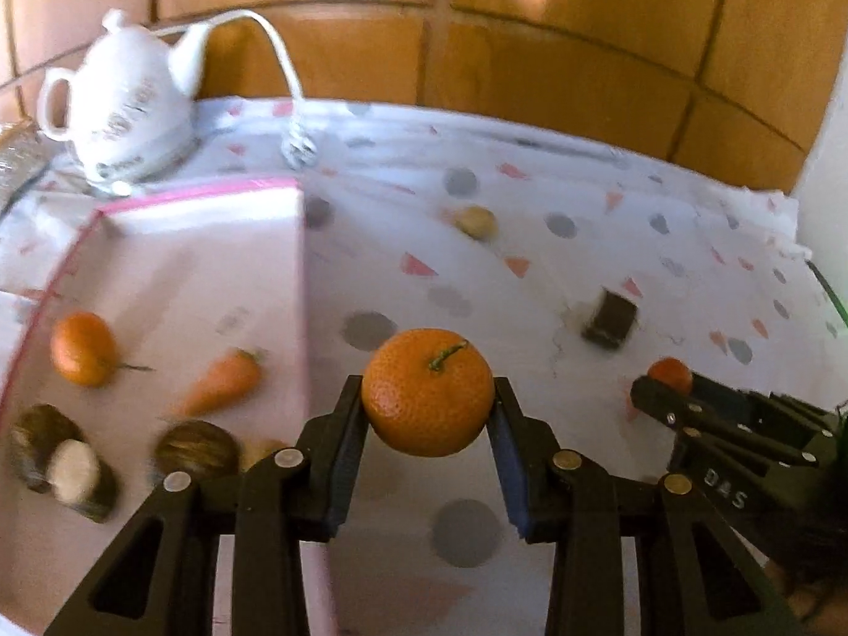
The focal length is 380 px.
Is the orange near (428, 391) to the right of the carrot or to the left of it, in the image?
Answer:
Right
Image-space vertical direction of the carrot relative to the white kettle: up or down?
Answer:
Down
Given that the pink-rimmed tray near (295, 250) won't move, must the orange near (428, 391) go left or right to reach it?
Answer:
Left
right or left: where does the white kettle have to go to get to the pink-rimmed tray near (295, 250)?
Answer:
Right
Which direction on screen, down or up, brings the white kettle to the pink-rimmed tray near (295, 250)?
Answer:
Down
